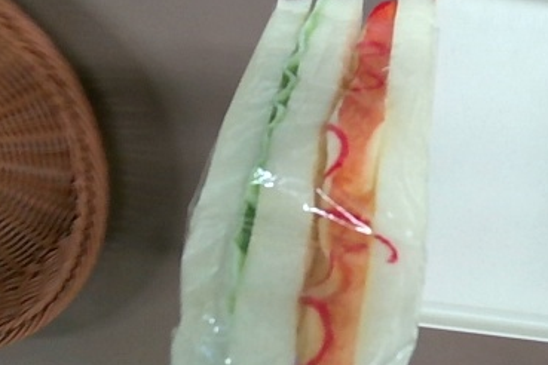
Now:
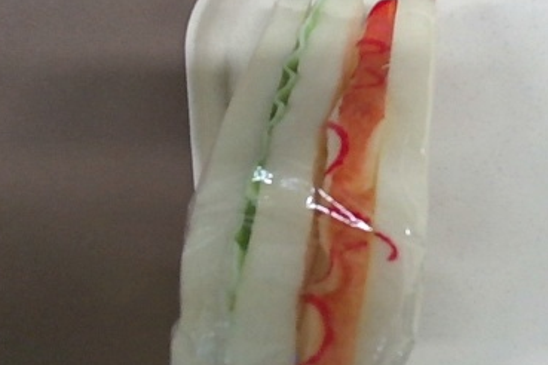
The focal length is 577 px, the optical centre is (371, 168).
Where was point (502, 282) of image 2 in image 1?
[525, 158]
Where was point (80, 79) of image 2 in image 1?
hidden
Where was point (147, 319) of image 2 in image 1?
hidden
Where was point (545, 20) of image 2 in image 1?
out of view
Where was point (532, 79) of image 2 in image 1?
out of view
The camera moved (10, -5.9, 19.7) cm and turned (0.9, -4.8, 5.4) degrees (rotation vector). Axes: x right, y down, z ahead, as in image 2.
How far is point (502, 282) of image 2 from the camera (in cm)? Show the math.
In image 1: (525, 158)
Lens distortion: small
With the camera's turn undone = (525, 158) rotated by (-0.9, 4.8, -5.4) degrees = (577, 150)
Disparity in y = 150 − 282 = -132 px
Pixels from centre = 150 − 168 = -18 px
Depth = (focal length × move down − pixels from centre × move ahead) ÷ disparity = (577 × (-5.9) − (-18) × 19.7) ÷ (-132) = (-3404.3 − (-354.6)) ÷ (-132) = -3049.7 ÷ (-132) = 23.1 cm
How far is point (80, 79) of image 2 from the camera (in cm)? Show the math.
In image 1: hidden, so can't triangulate
Estimated depth ≈ 21.7 cm
